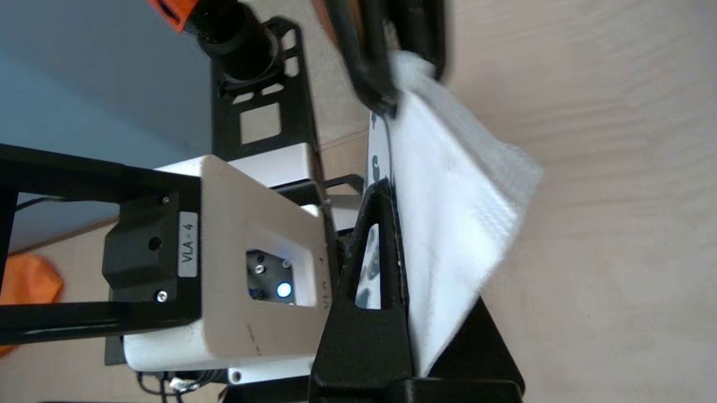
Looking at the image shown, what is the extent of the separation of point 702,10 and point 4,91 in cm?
108.8

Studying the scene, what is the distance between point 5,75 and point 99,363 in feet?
3.523

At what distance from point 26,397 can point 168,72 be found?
1405 mm

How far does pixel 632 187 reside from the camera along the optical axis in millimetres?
236

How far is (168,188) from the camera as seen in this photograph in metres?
0.239

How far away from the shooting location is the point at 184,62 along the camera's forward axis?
3.433 feet

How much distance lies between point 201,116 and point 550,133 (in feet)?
3.470

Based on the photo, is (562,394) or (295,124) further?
(295,124)

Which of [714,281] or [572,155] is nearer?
[714,281]

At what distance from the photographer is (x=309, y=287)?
1.372ft

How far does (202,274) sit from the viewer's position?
0.235 metres

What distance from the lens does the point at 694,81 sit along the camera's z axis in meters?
0.242

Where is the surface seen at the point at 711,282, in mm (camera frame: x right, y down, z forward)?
(195, 45, 208)

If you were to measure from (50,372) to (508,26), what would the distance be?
6.273 feet

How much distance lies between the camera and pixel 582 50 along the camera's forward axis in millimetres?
270

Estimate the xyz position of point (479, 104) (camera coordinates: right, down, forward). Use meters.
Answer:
(0.090, -0.072, 0.286)

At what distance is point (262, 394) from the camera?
43.2 cm

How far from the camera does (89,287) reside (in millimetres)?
1457

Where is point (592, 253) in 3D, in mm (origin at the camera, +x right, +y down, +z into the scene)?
(143, 32, 232)

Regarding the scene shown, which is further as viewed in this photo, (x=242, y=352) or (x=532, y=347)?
(x=242, y=352)

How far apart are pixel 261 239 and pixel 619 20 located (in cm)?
32.2

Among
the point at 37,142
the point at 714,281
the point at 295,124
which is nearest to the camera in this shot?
the point at 714,281

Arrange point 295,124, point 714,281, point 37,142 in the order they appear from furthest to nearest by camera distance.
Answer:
point 37,142
point 295,124
point 714,281
